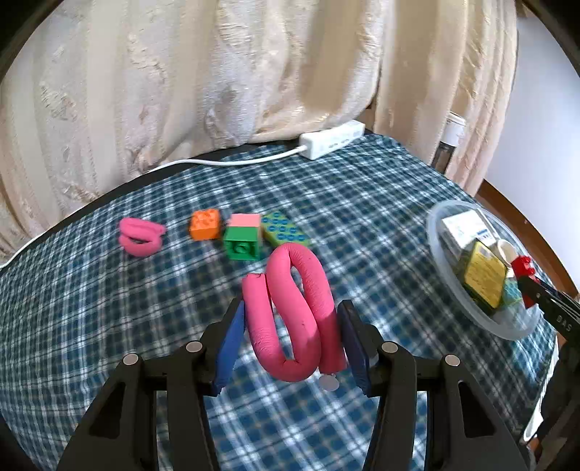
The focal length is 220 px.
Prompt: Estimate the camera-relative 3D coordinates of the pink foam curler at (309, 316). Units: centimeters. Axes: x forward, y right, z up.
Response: 10.3, 0.9, -3.4

